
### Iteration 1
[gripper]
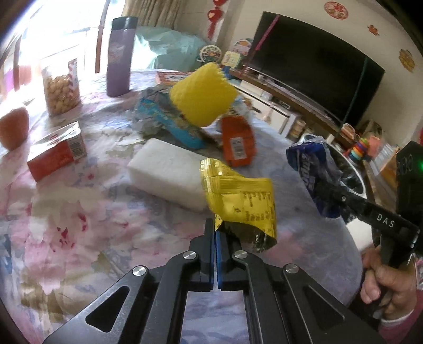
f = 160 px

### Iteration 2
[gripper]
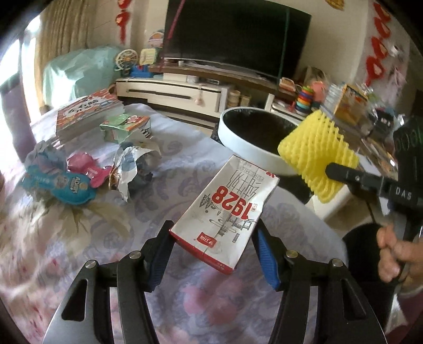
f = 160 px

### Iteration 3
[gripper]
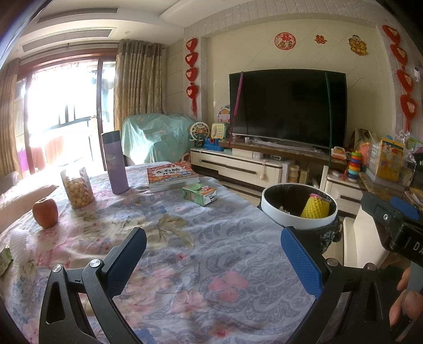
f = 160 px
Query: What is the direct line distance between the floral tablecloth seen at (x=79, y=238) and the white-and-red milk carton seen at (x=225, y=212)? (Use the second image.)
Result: Just about 14.6 cm.
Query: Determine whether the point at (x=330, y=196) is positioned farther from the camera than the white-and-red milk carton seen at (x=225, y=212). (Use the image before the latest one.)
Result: Yes.
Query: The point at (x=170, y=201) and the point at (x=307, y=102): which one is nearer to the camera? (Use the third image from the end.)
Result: Pretty sure it's the point at (x=170, y=201).
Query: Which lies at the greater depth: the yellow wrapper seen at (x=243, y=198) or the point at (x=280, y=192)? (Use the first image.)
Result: The point at (x=280, y=192) is more distant.
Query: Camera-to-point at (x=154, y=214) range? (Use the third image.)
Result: Around 34.9 cm.
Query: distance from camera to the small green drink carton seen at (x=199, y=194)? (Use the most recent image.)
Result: The camera is 38.1 cm from the small green drink carton seen at (x=199, y=194).
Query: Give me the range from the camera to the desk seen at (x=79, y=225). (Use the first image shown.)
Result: 10.9 cm or so.
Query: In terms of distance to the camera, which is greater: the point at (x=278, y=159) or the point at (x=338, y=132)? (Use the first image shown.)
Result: That would be the point at (x=338, y=132).
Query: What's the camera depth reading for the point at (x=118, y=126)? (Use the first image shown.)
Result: The camera is 21.1 cm from the point at (x=118, y=126).
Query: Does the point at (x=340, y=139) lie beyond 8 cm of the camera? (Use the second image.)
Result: Yes.
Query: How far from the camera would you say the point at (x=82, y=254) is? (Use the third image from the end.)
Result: Around 9.6 cm.
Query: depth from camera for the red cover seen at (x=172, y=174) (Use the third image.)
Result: Approximately 51.2 cm.
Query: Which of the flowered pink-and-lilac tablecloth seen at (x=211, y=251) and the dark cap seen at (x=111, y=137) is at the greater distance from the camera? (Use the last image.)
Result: It would be the dark cap.
